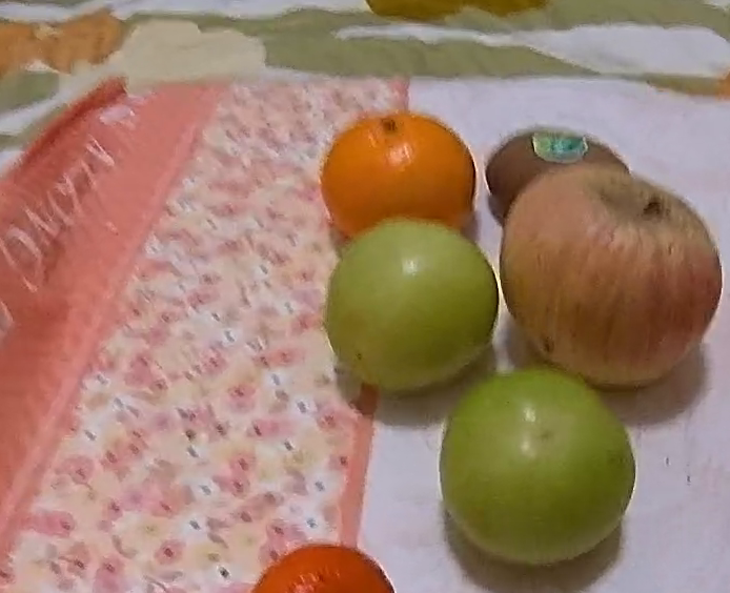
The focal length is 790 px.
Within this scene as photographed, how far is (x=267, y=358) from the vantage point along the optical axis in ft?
0.915

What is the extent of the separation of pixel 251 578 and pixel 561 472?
93 mm

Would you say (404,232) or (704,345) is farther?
(704,345)

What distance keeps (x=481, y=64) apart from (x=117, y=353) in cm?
66.4

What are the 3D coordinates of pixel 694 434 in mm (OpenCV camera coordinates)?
(108, 40, 238)

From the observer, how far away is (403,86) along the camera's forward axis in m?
0.435

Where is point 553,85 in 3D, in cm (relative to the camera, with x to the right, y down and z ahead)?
(10.7, -12.2, 42.7)

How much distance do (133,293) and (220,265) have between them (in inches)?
1.49

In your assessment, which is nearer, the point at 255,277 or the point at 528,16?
the point at 255,277

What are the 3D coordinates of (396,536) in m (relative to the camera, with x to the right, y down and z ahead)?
(0.010, 0.068, 0.218)

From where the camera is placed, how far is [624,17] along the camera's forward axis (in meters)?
0.868

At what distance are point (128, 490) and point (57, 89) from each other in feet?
2.692

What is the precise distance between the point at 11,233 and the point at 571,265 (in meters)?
0.215

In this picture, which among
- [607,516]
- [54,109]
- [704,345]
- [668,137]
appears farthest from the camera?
[54,109]

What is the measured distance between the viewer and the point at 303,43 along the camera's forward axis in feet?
2.922

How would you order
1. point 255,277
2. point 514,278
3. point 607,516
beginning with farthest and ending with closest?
point 255,277, point 514,278, point 607,516

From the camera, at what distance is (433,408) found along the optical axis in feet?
0.836

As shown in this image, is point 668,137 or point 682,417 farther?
point 668,137

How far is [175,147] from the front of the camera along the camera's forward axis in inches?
15.93

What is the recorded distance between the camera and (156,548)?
221 millimetres

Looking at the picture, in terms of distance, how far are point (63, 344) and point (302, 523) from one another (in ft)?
0.436

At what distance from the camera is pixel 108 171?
38.8 centimetres

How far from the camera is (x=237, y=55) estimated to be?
890 millimetres
